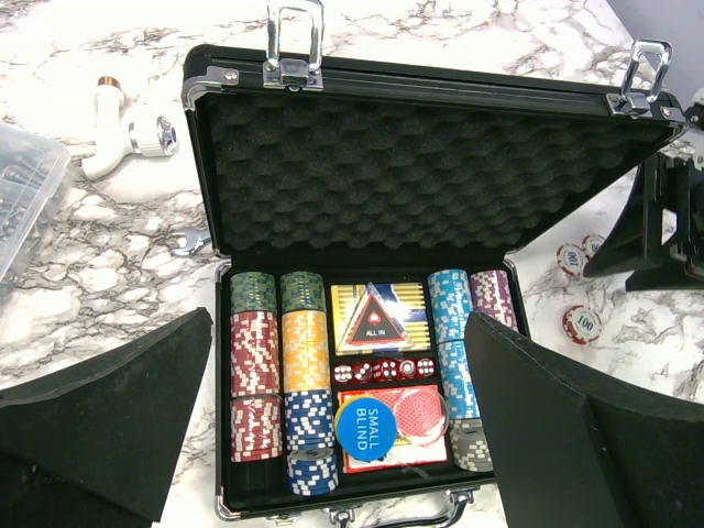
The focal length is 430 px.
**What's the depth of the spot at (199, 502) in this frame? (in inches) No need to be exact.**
14 in

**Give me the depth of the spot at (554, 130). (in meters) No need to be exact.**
0.27 m

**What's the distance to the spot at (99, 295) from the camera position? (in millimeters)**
383 mm

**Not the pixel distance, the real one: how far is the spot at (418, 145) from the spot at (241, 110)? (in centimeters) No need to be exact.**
11 cm

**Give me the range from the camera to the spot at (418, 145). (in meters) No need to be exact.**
0.27 m

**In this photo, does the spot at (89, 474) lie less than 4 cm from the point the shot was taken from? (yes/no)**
no

